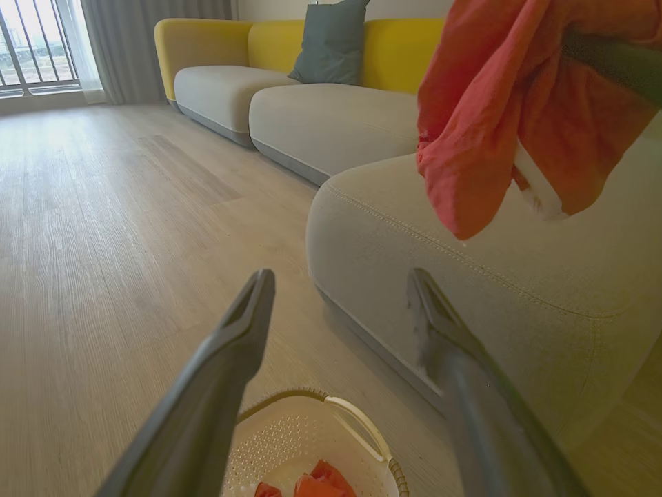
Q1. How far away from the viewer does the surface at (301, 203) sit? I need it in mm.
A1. Around 1301 millimetres.

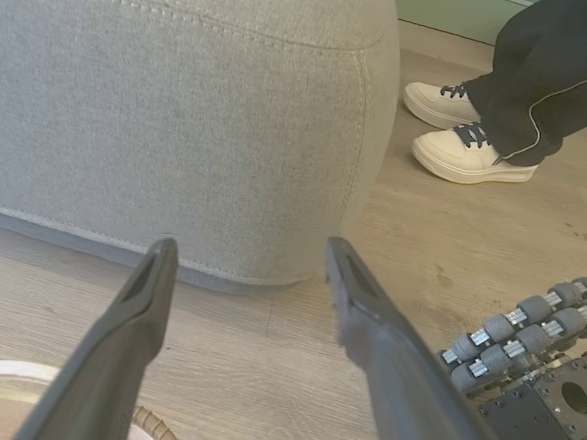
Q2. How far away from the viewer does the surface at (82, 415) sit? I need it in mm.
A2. Around 60 millimetres.

